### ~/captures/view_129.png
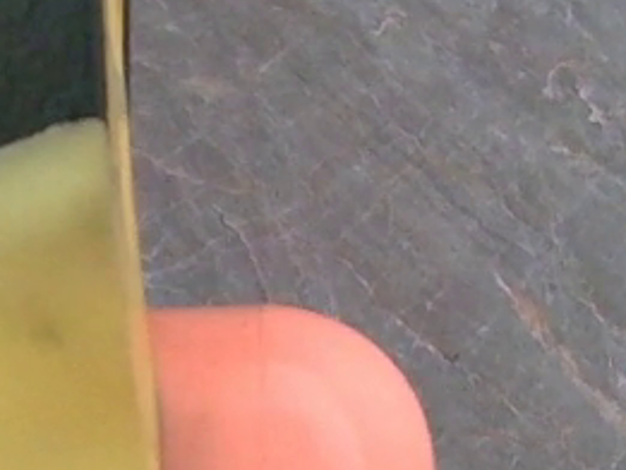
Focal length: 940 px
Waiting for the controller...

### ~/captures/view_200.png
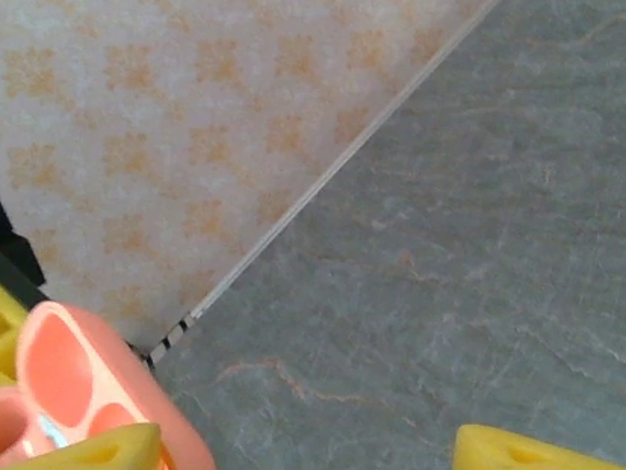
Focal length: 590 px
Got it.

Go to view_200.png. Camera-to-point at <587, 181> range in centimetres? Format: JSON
{"result_cm": 46.3}
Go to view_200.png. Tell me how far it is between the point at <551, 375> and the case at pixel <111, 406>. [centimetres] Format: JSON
{"result_cm": 35.6}
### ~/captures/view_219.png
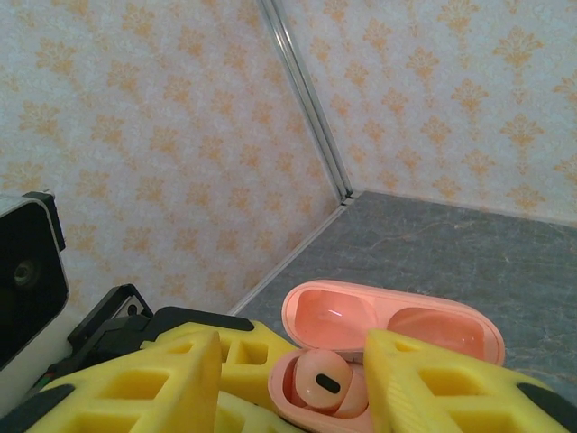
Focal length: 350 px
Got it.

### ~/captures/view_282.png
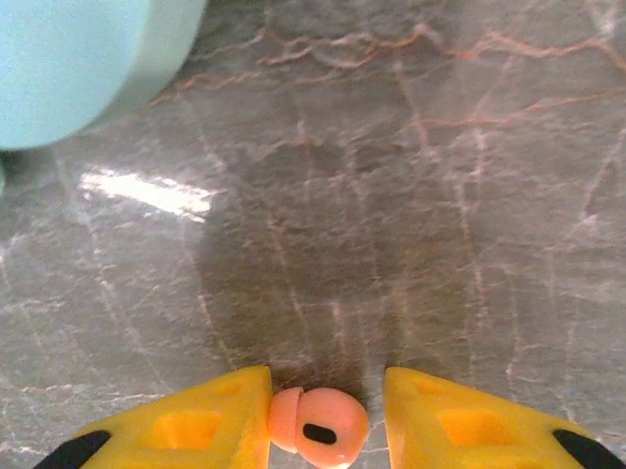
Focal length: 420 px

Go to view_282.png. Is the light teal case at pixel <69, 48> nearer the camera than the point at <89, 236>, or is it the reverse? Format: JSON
{"result": "light teal case at pixel <69, 48>"}
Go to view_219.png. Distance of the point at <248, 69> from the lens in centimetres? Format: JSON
{"result_cm": 72.6}
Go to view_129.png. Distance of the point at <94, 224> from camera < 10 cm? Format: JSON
{"result": true}
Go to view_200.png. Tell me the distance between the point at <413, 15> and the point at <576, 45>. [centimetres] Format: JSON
{"result_cm": 23.7}
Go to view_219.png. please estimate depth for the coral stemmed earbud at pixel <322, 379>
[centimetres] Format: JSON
{"result_cm": 9.8}
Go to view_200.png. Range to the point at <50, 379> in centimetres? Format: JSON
{"result_cm": 11.8}
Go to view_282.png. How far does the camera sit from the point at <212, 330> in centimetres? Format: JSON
{"result_cm": 8.9}
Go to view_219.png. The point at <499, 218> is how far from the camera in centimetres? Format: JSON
{"result_cm": 62.9}
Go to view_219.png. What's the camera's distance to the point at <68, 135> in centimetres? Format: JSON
{"result_cm": 55.6}
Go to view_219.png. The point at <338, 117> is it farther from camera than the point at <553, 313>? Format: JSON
{"result": true}
